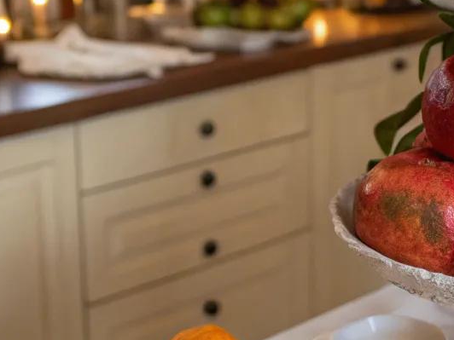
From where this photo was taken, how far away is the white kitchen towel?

3.73 m

